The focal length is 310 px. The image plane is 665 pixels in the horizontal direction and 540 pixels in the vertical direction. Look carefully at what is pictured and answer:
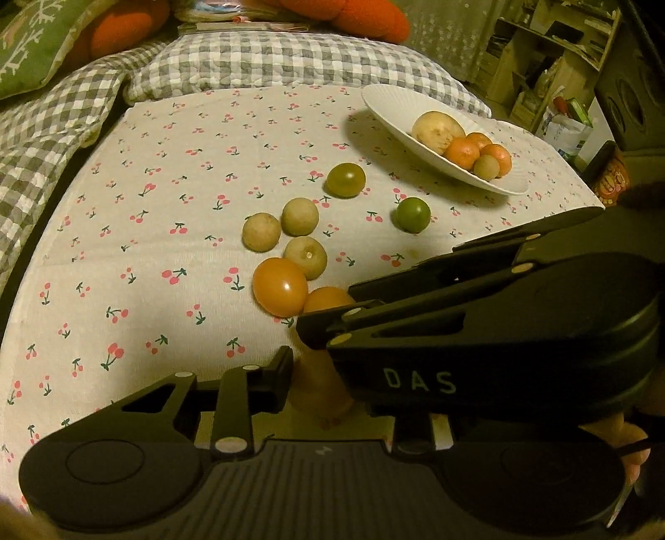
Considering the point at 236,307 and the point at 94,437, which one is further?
the point at 236,307

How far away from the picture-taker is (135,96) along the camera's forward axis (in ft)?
1.03

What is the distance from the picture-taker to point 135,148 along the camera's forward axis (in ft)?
0.86

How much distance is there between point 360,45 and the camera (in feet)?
1.28

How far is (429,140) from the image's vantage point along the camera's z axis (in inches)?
10.35

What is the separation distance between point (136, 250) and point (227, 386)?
15.5 cm

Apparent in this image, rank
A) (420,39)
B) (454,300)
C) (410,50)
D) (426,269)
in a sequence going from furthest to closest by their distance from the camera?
(420,39) > (410,50) > (426,269) > (454,300)

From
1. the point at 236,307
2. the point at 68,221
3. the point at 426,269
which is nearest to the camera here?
the point at 426,269

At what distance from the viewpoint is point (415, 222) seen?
22.4 centimetres

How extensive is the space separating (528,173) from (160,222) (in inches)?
18.11

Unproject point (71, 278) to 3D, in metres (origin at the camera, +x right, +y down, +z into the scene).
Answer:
(-0.182, -0.005, 0.170)

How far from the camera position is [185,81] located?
0.32 metres

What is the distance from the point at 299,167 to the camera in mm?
265

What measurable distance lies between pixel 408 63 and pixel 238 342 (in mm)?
494

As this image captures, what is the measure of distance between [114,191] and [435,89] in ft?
1.58

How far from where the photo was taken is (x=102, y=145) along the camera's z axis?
0.26 meters

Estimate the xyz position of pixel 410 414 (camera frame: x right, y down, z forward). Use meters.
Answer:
(0.023, 0.034, 0.074)

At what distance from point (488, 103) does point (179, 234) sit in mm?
2322

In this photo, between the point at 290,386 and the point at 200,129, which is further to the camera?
the point at 200,129

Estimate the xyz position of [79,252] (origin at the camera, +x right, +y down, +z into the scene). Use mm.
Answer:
(-187, -25, 183)

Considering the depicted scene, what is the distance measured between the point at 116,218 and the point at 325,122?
0.25 meters

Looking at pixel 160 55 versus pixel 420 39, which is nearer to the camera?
pixel 160 55

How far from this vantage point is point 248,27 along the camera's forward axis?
40.2 centimetres
